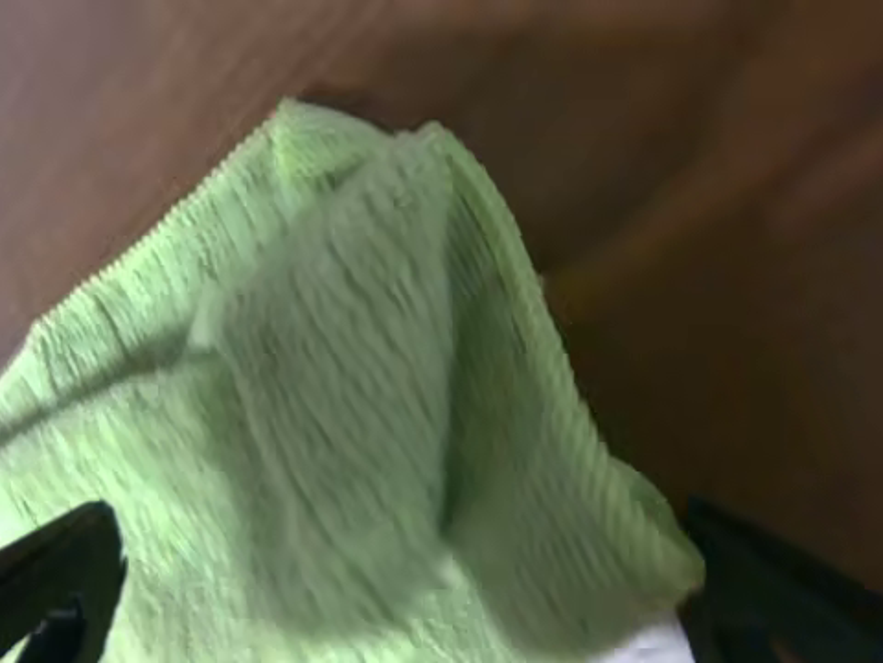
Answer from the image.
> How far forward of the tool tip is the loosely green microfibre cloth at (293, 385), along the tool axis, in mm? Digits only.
19
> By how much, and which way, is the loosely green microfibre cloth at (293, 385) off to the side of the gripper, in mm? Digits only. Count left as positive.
17
